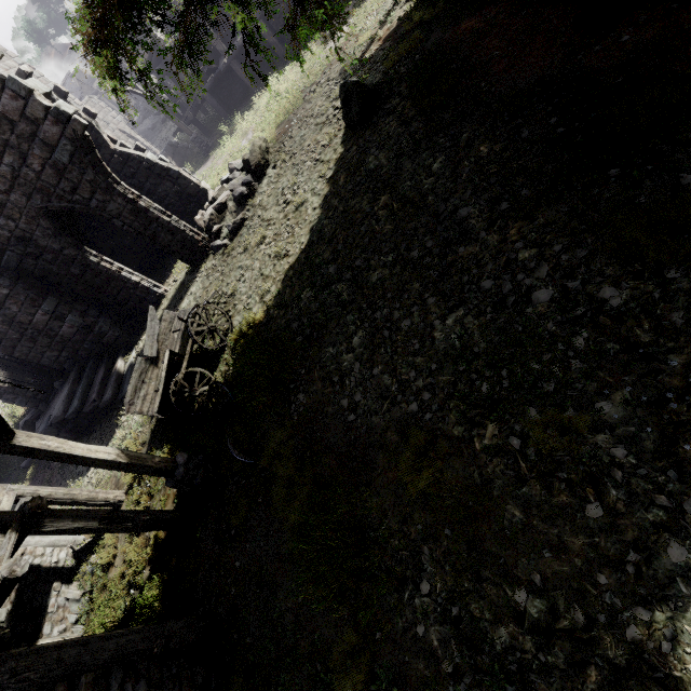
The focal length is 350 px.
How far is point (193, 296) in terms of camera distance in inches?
478

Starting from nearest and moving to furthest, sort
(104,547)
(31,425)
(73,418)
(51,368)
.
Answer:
1. (104,547)
2. (73,418)
3. (51,368)
4. (31,425)

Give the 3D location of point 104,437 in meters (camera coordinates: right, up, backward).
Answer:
(-8.52, -3.26, -12.20)

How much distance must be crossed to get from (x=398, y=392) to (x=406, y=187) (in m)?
4.52

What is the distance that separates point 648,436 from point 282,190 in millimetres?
11025

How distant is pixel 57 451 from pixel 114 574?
4.96m

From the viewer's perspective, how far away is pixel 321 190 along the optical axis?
31.5 ft

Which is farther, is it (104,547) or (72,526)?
(104,547)

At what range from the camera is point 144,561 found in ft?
26.2

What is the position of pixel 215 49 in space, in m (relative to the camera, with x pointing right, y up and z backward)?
(-7.60, 17.32, -20.19)

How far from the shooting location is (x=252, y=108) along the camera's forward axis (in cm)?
1872

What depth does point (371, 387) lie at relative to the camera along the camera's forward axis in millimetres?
5836

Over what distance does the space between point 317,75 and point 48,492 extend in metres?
17.1

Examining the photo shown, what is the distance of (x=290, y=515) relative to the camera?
554 centimetres

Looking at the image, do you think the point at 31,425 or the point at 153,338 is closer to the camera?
the point at 153,338

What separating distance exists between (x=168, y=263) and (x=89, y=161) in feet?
17.0

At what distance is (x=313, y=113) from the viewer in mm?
12438

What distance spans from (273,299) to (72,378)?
9953mm

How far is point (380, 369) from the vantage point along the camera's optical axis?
231 inches

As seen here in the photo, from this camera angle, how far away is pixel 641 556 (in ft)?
10.1

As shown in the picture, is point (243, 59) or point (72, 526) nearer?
point (72, 526)

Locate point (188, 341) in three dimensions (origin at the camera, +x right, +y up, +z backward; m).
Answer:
(-4.10, 0.10, -9.02)

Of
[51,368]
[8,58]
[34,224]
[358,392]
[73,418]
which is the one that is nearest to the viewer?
[358,392]
